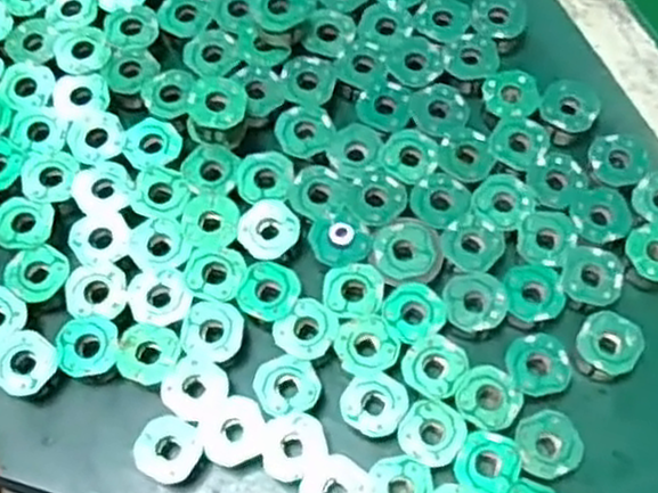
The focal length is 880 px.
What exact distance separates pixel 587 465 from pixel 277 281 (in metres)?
0.180

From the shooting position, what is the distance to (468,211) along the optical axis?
463 mm

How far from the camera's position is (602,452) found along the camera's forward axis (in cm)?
42.8

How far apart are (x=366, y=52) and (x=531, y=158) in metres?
0.112

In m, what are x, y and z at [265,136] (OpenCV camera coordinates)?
(-0.036, -0.063, 0.508)

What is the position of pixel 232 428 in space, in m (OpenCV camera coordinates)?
(-0.047, 0.088, 0.421)

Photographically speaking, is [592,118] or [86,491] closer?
[86,491]

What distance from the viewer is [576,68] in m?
0.521

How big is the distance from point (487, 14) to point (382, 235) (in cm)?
15.5

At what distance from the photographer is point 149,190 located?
471 millimetres

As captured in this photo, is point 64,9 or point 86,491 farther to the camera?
point 64,9

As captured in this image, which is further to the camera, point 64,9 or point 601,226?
point 64,9

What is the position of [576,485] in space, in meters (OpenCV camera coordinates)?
(0.121, 0.117, 0.420)

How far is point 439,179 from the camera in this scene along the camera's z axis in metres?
0.471

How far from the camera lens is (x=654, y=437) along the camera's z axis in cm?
43.2

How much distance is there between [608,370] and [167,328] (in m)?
0.221

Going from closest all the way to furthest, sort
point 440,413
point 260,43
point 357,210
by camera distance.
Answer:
point 440,413
point 357,210
point 260,43

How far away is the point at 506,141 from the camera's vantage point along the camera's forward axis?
480 mm

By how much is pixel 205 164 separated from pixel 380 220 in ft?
0.325

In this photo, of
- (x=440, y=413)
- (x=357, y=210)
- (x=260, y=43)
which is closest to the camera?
(x=440, y=413)

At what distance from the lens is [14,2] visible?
53.0 centimetres

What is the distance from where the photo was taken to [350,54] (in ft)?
1.658

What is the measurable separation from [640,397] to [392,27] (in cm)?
24.8
